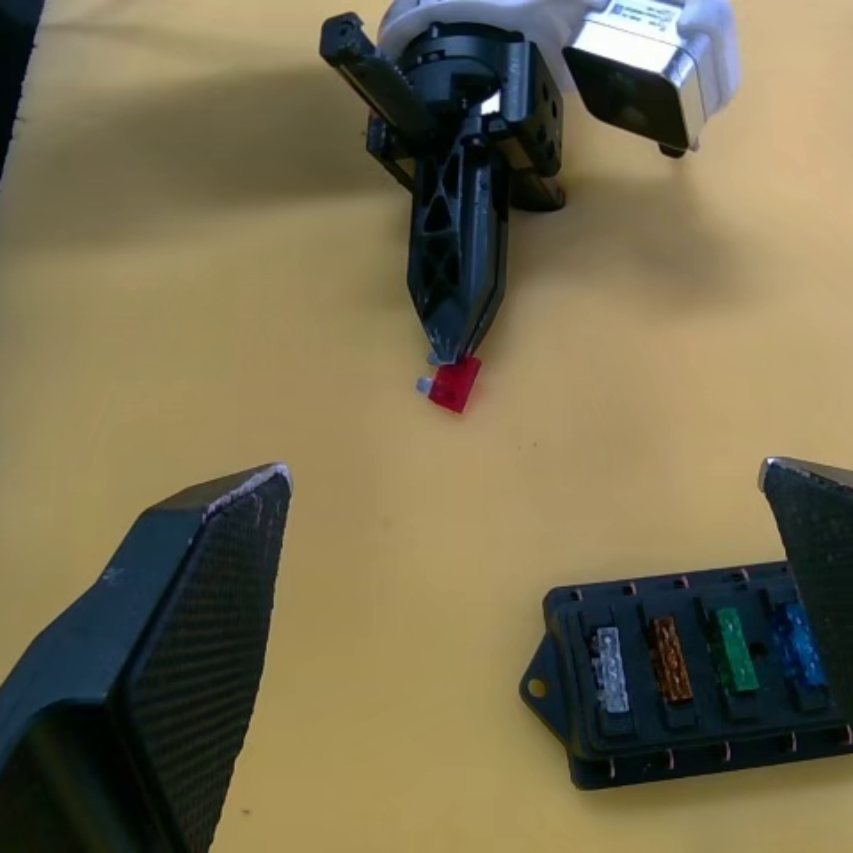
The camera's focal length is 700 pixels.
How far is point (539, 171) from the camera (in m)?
0.24
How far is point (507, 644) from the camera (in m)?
0.19
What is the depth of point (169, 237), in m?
0.26
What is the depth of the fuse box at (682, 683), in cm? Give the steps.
Actual size ~ 5.1 cm
Opposite edges: (667, 577), (696, 774)
Apparent size = sqrt((696 - 667)**2 + (774 - 577)**2) = 199 px
Distance = focal length * actual size / apparent size = 700 * 5.1 / 199 = 17.9 cm
